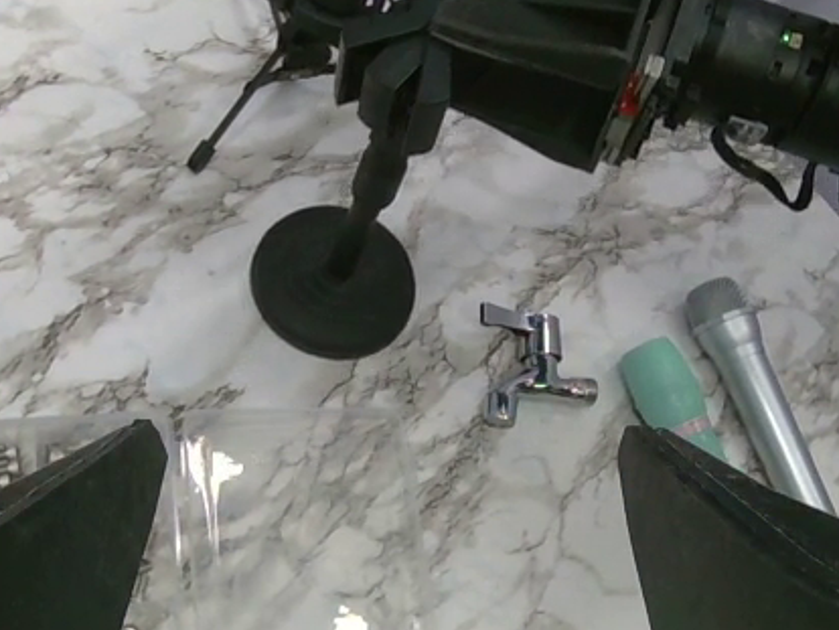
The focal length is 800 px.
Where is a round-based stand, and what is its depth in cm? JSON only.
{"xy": [345, 319], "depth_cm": 50.9}
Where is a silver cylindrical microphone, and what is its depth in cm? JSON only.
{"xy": [722, 319], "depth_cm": 58.3}
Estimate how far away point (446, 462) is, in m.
0.507
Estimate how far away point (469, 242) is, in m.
0.583
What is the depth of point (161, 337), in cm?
48.0
